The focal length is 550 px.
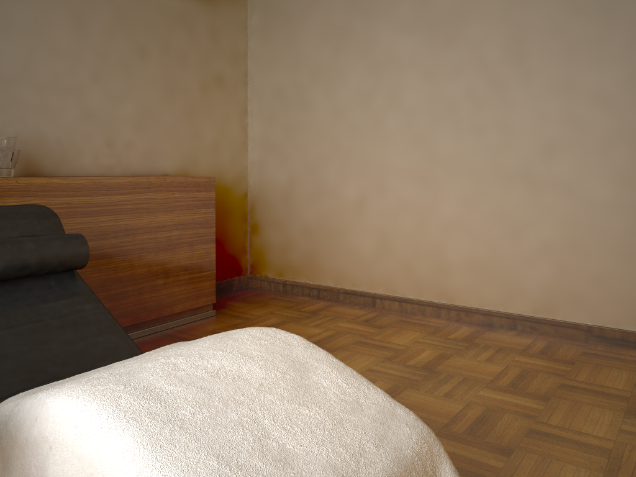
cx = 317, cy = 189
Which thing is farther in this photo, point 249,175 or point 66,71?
point 249,175

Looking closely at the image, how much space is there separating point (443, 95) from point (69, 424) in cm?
292

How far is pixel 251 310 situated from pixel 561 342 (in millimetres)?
1884

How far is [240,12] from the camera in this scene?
169 inches

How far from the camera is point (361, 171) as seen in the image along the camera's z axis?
3.79m

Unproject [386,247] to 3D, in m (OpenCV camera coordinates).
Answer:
(0.46, 0.39, 3.69)

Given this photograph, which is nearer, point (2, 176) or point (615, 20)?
point (2, 176)

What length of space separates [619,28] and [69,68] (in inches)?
119

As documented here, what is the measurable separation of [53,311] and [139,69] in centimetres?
213

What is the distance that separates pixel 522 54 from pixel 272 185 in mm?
2023

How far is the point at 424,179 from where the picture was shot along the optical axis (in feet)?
11.5

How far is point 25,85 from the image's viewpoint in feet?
9.66

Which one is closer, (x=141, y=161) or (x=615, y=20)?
(x=615, y=20)

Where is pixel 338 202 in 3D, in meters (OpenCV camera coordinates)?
(0.15, 0.10, 3.90)

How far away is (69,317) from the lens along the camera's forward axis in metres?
1.79

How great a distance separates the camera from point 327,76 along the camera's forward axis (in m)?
3.93

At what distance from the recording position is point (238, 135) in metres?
4.29

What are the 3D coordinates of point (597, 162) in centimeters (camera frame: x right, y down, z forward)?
(150, -14, 294)

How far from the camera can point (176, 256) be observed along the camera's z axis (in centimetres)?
325

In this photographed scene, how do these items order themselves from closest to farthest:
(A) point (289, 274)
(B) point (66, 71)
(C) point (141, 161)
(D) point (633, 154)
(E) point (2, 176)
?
(E) point (2, 176)
(D) point (633, 154)
(B) point (66, 71)
(C) point (141, 161)
(A) point (289, 274)

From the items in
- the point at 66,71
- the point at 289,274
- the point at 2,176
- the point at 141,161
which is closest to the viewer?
the point at 2,176

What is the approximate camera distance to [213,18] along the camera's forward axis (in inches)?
159

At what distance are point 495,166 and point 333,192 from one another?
1168 mm
